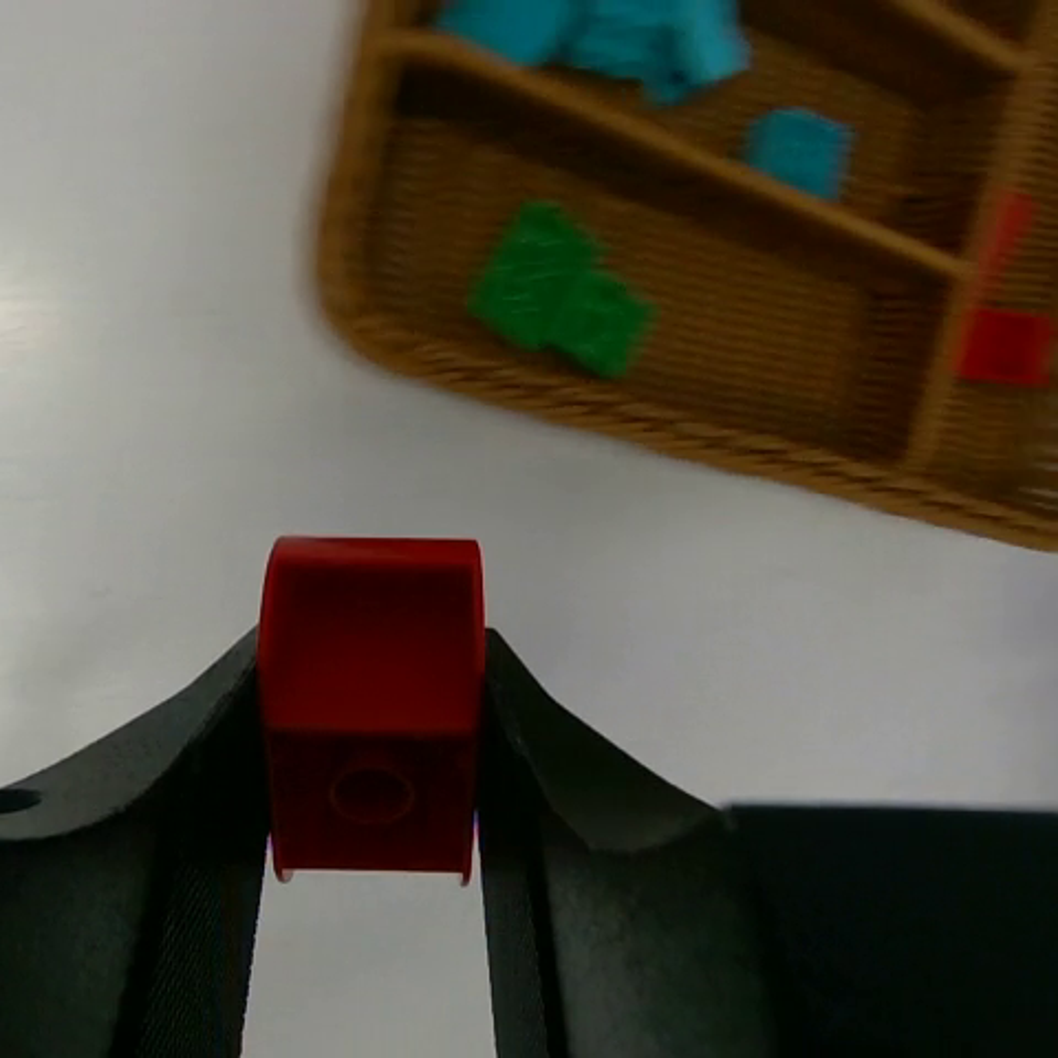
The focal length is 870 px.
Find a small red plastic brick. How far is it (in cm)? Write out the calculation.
Pixel: (373, 622)
Opposite edges: (368, 870), (372, 542)
Apparent size = √((372 - 368)² + (870 - 542)²) = 328 px
Real size ≈ 4.9 cm
Depth = focal length · real size / apparent size = 870 · 4.9 / 328 = 13.0 cm
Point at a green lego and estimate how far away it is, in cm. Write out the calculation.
Pixel: (530, 276)
Opposite edges: (494, 250), (567, 295)
Apparent size = √((567 - 494)² + (295 - 250)²) = 86 px
Real size ≈ 3.4 cm
Depth = focal length · real size / apparent size = 870 · 3.4 / 86 = 34.4 cm
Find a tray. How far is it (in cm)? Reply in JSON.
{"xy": [799, 358], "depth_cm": 40.0}
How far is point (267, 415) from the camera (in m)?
0.34
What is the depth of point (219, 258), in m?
0.33
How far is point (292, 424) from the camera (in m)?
0.35
